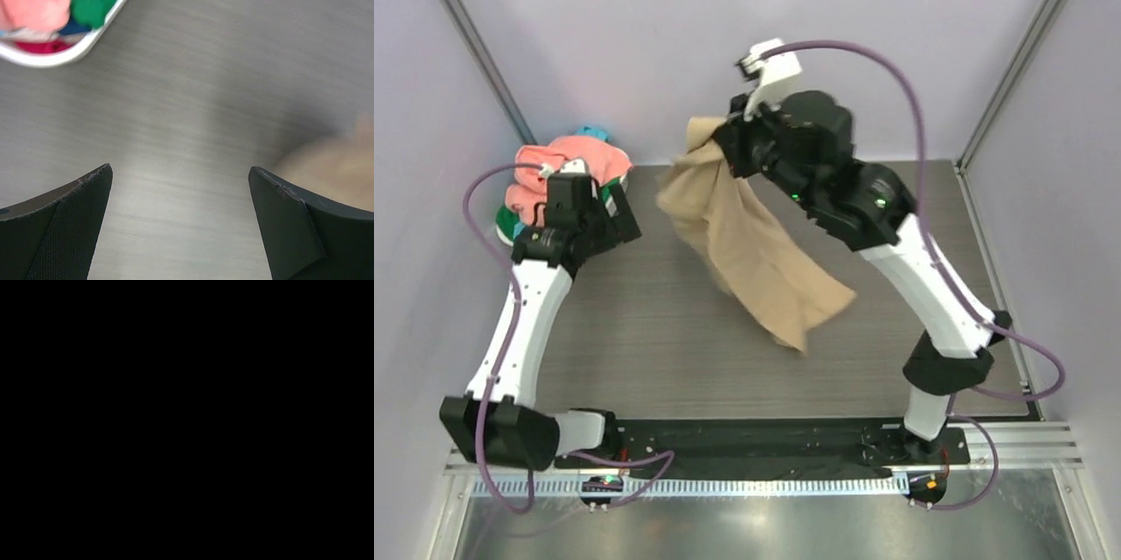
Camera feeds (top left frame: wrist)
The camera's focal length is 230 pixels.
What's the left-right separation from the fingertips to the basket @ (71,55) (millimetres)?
Left by 135 millimetres.
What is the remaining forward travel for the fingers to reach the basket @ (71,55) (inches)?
7 inches.
